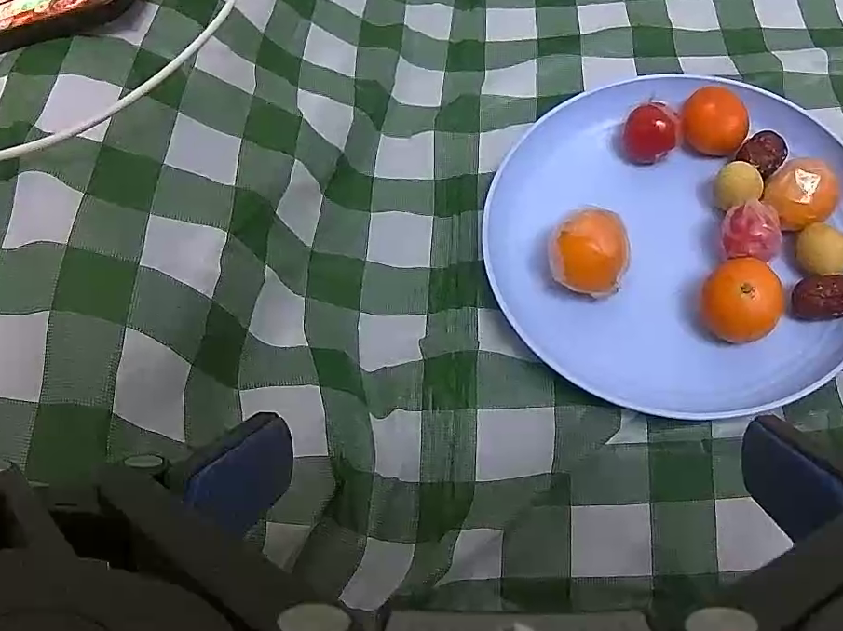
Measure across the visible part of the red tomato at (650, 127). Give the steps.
Real size ~ 3.2 cm
Edge pixels: (650, 101), (650, 163)
Size in the image = 163 - 101 = 62 px
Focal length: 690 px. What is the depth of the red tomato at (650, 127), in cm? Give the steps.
Depth = focal length * real size / size in the image = 690 * 3.2 / 62 = 35.6 cm
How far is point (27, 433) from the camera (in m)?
0.169
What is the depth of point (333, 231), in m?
0.335
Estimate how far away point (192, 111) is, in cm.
28.0
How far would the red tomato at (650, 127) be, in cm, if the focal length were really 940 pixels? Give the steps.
Depth = focal length * real size / size in the image = 940 * 3.2 / 62 = 48.5 cm
